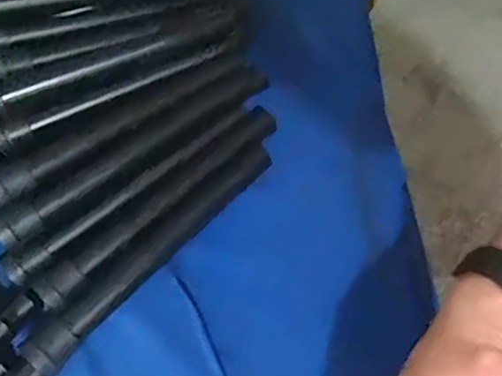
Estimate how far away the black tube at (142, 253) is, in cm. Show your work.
Edges: (30, 367), (261, 146)
True size ~ 26.4 cm
Size in the image = sqrt((261 - 30)**2 + (367 - 146)**2) = 320 px
Focal length ~ 580 px
Depth = focal length * true size / size in the image = 580 * 26.4 / 320 = 47.9 cm
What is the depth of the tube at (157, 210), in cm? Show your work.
Edges: (46, 312), (275, 128)
True size ~ 25.3 cm
Size in the image = sqrt((275 - 46)**2 + (312 - 128)**2) = 294 px
Depth = focal length * true size / size in the image = 580 * 25.3 / 294 = 49.9 cm
